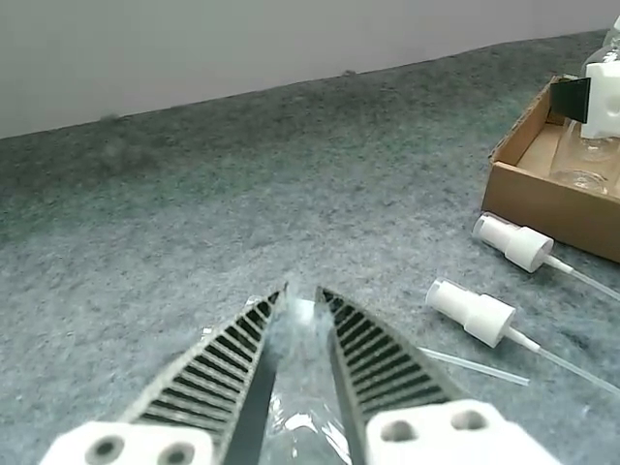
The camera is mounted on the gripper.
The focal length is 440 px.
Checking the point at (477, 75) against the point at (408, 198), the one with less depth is the point at (408, 198).
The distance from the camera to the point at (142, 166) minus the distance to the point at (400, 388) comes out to 0.27 m.
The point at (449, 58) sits 0.48 m from the camera.
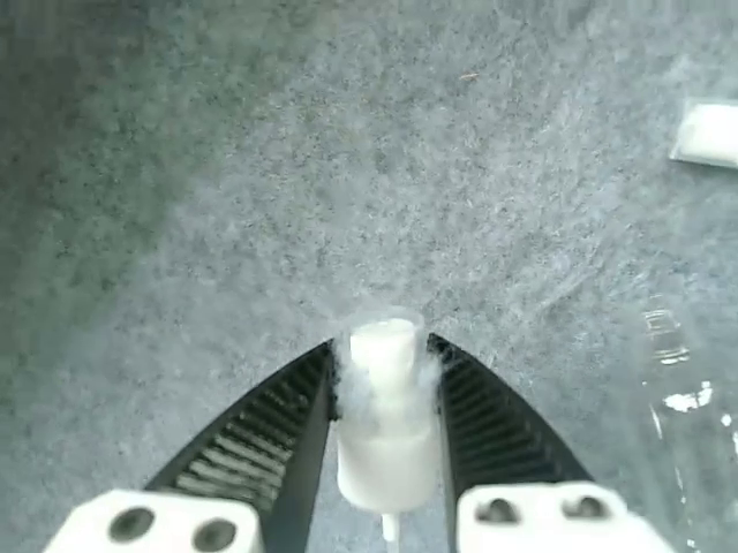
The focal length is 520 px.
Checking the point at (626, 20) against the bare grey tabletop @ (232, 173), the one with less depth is the point at (626, 20).
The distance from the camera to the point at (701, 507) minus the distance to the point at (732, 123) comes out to 0.05 m.
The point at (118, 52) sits 0.19 m from the camera.
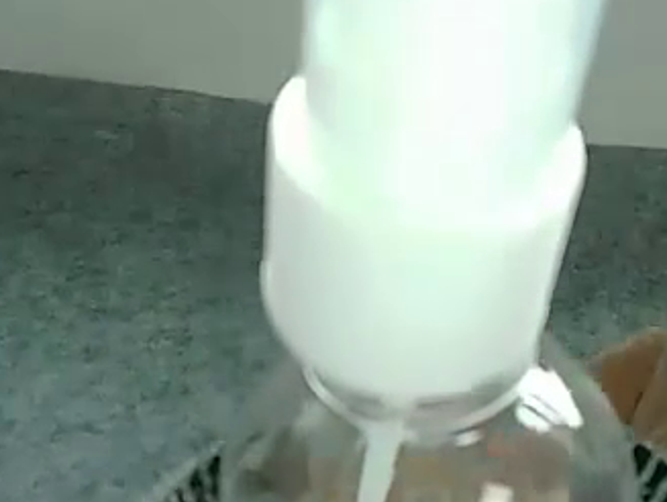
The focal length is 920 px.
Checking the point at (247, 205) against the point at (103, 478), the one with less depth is the point at (103, 478).
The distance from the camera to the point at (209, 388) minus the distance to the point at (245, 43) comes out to -0.10 m.
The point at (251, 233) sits 0.33 m from the camera.
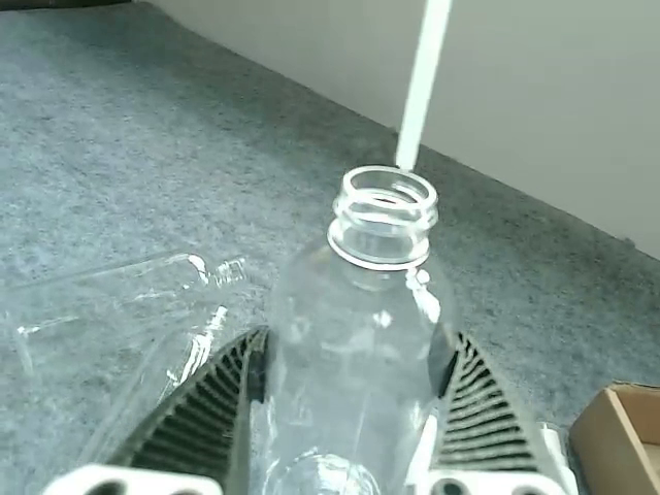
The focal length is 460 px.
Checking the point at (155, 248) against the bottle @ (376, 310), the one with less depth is the bottle @ (376, 310).
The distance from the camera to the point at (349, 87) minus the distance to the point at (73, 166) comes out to 0.20 m.
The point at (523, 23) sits 0.42 m from the camera.
